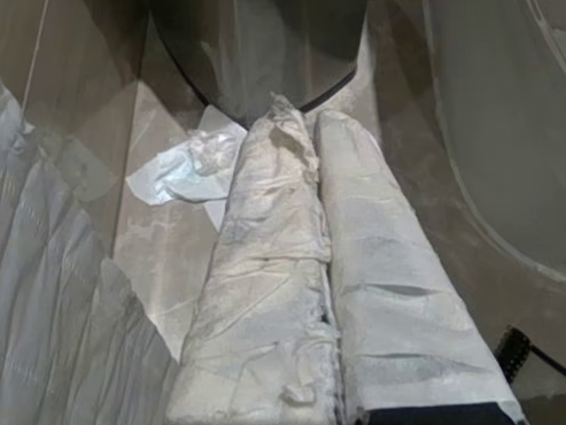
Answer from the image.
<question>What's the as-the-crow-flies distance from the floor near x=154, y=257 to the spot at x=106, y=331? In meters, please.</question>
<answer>Approximately 0.381 m.</answer>
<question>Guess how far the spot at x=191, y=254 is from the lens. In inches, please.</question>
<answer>Approximately 28.9 in.</answer>
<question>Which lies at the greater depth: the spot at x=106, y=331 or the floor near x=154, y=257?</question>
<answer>The floor near x=154, y=257.</answer>
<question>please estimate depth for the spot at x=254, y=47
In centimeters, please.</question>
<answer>Approximately 63.8 cm.</answer>
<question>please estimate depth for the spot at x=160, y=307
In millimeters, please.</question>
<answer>Approximately 713 mm.</answer>
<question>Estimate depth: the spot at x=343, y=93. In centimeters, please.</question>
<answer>Approximately 79.1 cm.</answer>
